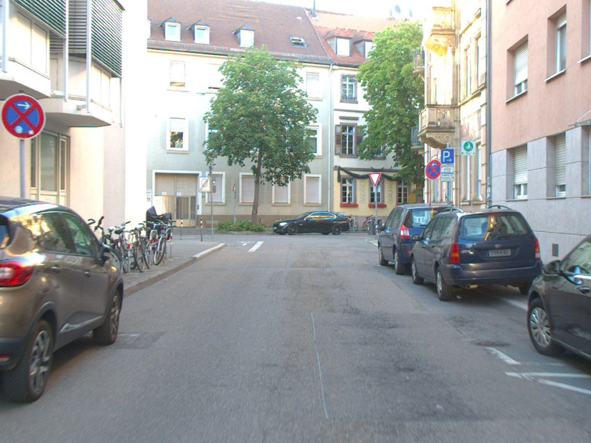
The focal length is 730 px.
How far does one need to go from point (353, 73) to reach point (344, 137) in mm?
4784

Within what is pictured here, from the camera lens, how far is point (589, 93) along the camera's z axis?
14903 millimetres

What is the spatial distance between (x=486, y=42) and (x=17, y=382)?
67.4ft

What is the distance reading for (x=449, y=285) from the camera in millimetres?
12563

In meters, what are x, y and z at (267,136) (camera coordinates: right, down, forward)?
(-1.67, -4.90, 44.32)

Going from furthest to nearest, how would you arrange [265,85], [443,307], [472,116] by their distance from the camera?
[265,85] > [472,116] > [443,307]

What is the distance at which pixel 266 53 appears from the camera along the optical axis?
5376 centimetres

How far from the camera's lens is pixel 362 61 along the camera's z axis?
187 feet

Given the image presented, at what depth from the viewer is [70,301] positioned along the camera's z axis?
6.67 metres

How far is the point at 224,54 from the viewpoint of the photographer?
52.2 meters

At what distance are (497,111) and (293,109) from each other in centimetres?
2676

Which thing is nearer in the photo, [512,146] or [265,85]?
[512,146]

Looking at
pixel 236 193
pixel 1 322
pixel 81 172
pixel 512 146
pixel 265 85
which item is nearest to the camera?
pixel 1 322

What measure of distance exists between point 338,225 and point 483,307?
3421cm

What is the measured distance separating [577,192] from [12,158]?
1187cm

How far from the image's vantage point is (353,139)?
186ft

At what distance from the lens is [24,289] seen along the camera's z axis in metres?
5.76

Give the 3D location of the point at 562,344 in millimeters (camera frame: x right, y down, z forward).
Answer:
(2896, 1269, 7889)

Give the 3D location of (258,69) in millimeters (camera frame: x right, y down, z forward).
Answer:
(-2376, -9246, 46536)

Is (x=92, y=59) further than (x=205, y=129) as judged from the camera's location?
No

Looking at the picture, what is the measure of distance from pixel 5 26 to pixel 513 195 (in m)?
14.7

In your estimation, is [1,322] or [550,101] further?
[550,101]

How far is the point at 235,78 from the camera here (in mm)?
45528
